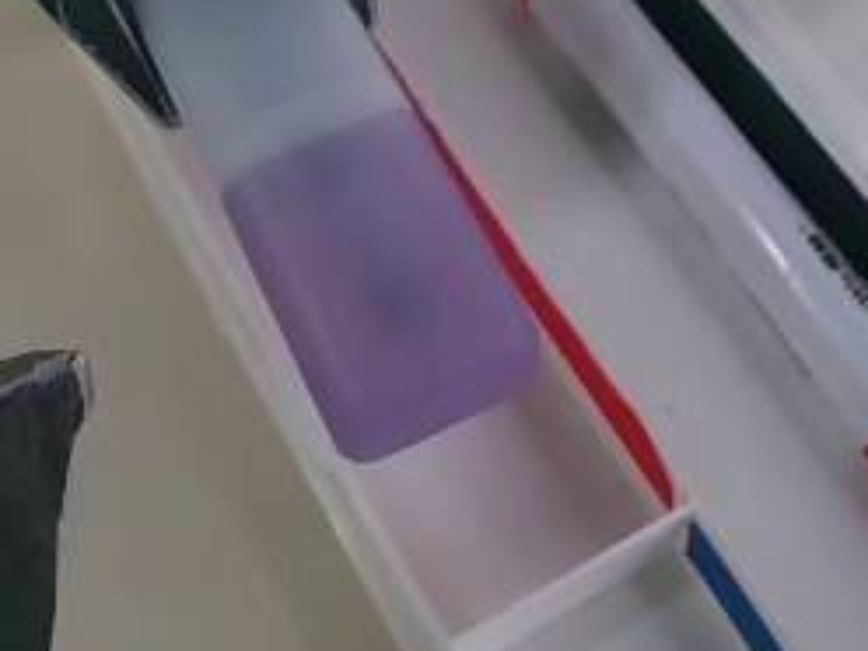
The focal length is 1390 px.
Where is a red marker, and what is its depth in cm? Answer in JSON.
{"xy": [855, 355], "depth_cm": 19.1}
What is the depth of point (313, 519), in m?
0.188
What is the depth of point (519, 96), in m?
0.220
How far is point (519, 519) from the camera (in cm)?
18.7
